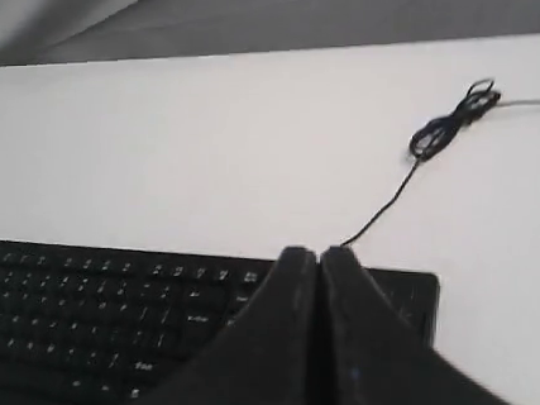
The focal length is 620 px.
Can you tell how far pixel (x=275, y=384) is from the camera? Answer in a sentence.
The depth of pixel (x=275, y=384) is 7.0 cm.
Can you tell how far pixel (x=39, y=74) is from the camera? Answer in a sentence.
The depth of pixel (x=39, y=74) is 83.5 cm.
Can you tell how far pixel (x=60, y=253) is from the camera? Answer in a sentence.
The depth of pixel (x=60, y=253) is 53.6 cm.
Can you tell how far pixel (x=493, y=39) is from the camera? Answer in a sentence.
The depth of pixel (x=493, y=39) is 64.0 cm.
